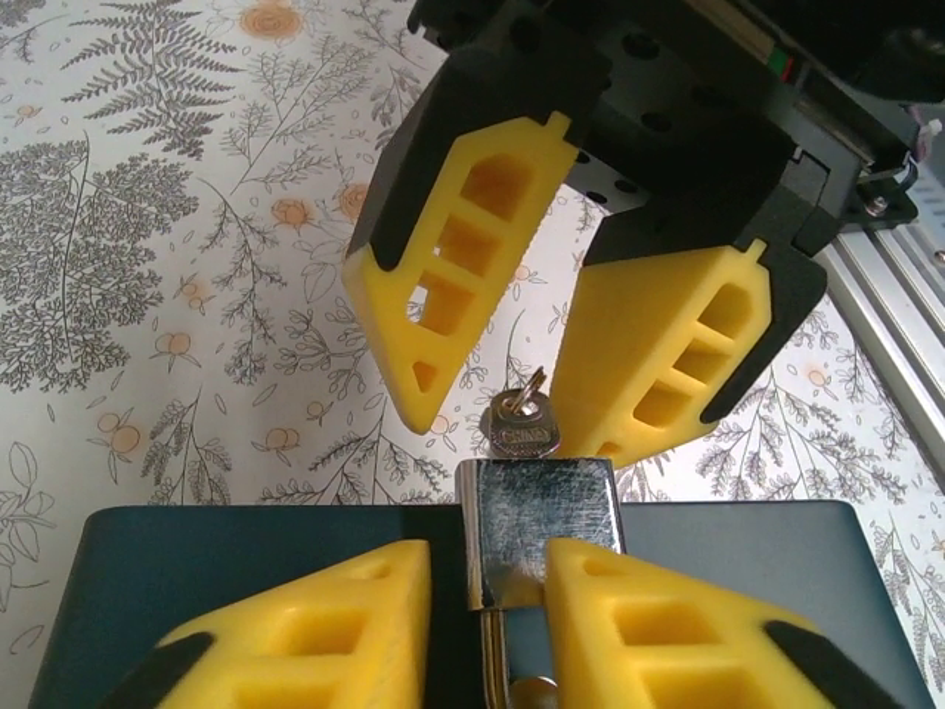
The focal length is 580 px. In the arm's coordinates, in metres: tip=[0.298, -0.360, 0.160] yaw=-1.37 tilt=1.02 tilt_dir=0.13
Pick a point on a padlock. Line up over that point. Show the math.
Padlock: pixel (539, 517)
Where the gripper would land: (488, 565)
Gap right in the image ≈ 0.009 m
Gap up in the image ≈ 0.008 m
Image right, in the arm's axes = (cos(yaw), sin(yaw)) = (cos(-1.37), sin(-1.37)) = (0.199, -0.980)
Image up, in the arm's axes = (-sin(yaw), cos(yaw)) = (0.980, 0.199)
Move = gap right × image right + gap up × image up = 0.009 × (0.199, -0.980) + 0.008 × (0.980, 0.199) = (0.010, -0.007) m
Target = tip + move = (0.298, -0.360) + (0.010, -0.007) = (0.308, -0.367) m
Distance to move = √(0.010² + (-0.007)²) = 0.012 m
Lined up already (within 0.02 m)? 0.012 < 0.02, so yes
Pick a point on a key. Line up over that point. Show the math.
Key: pixel (520, 421)
Where the gripper would land: (488, 565)
Gap right in the image ≈ 0.007 m
Gap up in the image ≈ 0.028 m
Image right, in the arm's axes = (cos(yaw), sin(yaw)) = (cos(-1.37), sin(-1.37)) = (0.199, -0.980)
Image up, in the arm's axes = (-sin(yaw), cos(yaw)) = (0.980, 0.199)
Move = gap right × image right + gap up × image up = 0.007 × (0.199, -0.980) + 0.028 × (0.980, 0.199) = (0.029, -0.001) m
Target = tip + move = (0.298, -0.360) + (0.029, -0.001) = (0.327, -0.361) m
Distance to move = √(0.029² + (-0.001)²) = 0.029 m
Lined up already (within 0.02 m)? 0.029 ≥ 0.02, so no
